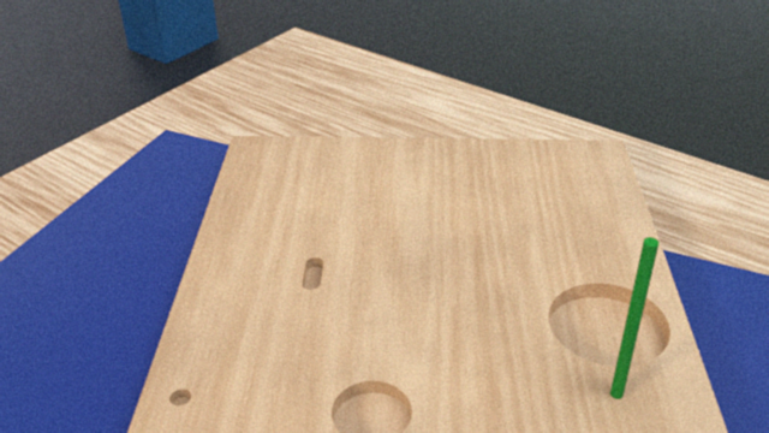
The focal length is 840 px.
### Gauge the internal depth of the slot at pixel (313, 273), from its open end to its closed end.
Roughly 0.2 in.

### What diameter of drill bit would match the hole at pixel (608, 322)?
Roughly 1.7 in.

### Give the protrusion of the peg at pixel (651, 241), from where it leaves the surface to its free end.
Roughly 2.6 in.

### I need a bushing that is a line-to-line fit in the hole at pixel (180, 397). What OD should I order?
Roughly 0.3 in.

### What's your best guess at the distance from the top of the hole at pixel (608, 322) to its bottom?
Roughly 0.3 in.

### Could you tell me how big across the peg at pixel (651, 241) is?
Roughly 0.2 in.

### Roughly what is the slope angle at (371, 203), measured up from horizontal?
Roughly 0 deg.

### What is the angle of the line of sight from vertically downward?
Roughly 53 deg.

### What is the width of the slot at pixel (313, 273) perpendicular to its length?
Roughly 0.3 in.

